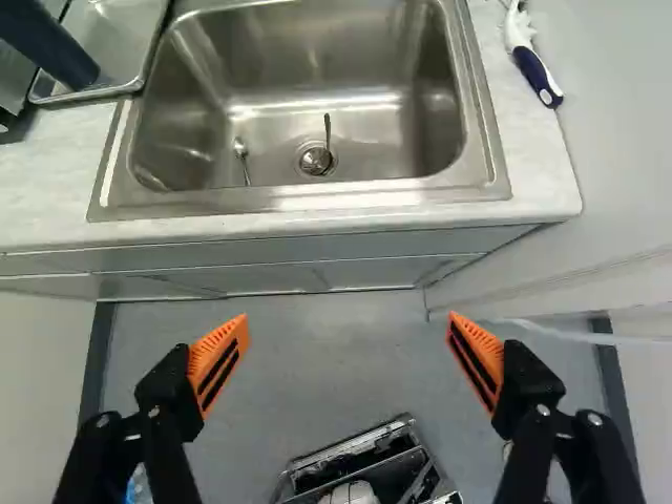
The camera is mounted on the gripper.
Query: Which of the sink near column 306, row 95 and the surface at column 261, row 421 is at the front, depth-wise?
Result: sink near column 306, row 95
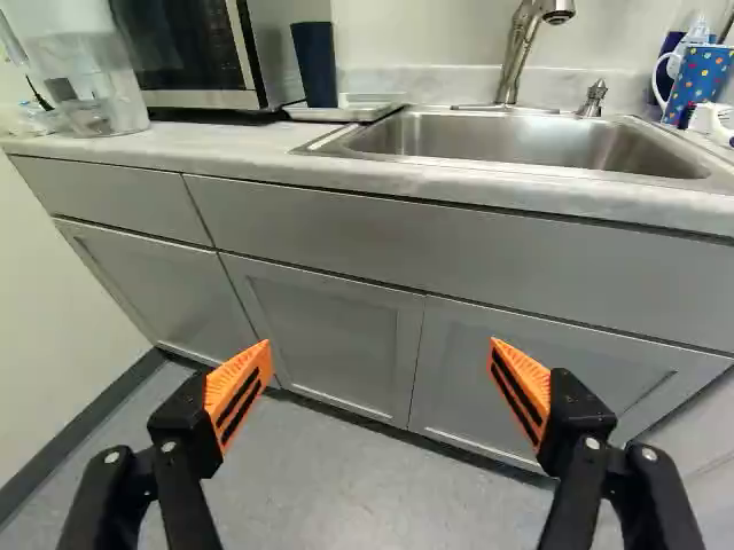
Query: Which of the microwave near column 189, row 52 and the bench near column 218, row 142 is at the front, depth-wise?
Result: bench
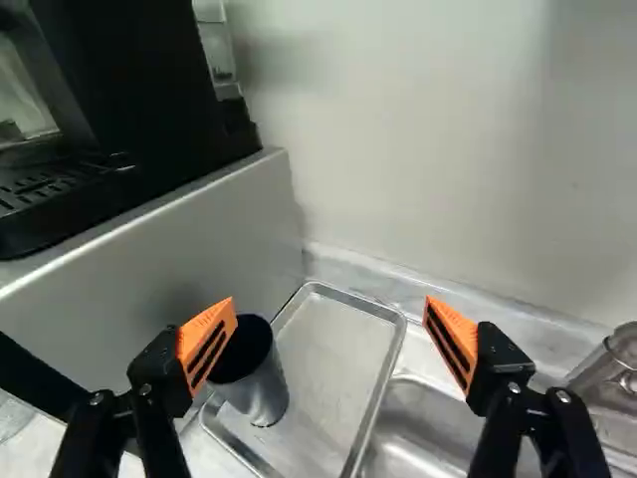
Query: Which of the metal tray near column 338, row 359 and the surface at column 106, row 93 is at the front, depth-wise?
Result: surface at column 106, row 93
